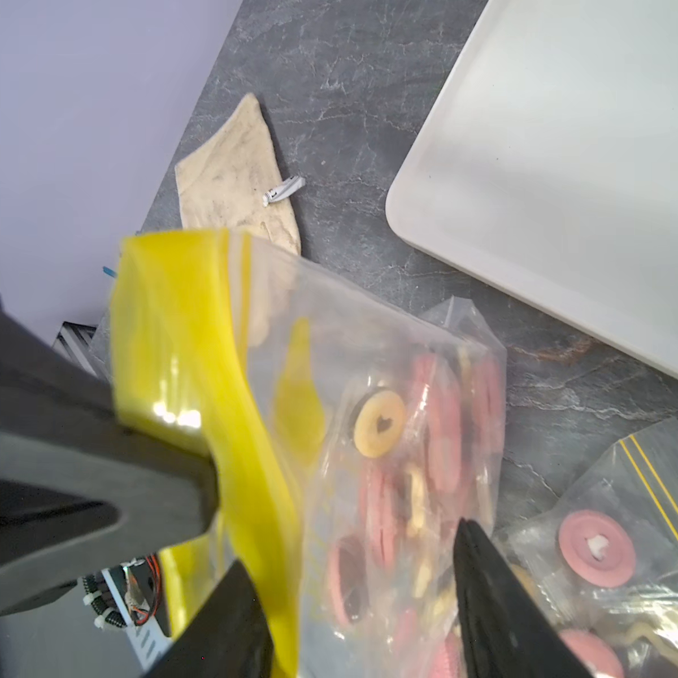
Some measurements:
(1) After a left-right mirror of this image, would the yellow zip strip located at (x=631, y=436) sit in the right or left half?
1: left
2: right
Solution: 1
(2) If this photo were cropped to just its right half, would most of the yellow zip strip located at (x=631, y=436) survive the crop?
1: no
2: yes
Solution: 2
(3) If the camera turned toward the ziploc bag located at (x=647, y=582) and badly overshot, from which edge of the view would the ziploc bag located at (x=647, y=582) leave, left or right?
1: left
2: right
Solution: 1
